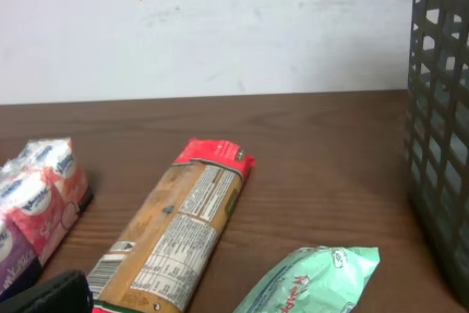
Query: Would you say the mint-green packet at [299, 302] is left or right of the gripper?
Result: That's right.
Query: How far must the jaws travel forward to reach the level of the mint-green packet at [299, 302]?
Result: Close to 9.2 centimetres.
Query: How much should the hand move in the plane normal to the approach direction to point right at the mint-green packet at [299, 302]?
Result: It's 2.6 centimetres to the right and 10.4 centimetres down.
